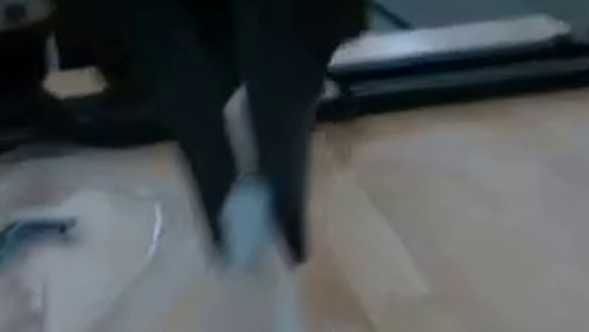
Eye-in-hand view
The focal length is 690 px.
| depth to the spot at pixel (x=260, y=62) | 138mm |
| the spot at pixel (x=536, y=192) depth from viewpoint | 496mm |
| the spot at pixel (x=330, y=303) depth value | 387mm |
| farther one between the spot at pixel (x=277, y=192) and the spot at pixel (x=37, y=15) | The spot at pixel (x=37, y=15) |
| dist the spot at pixel (x=277, y=192) to the spot at pixel (x=260, y=62) | 26mm |
| the spot at pixel (x=337, y=24) depth (from camera) | 165mm |
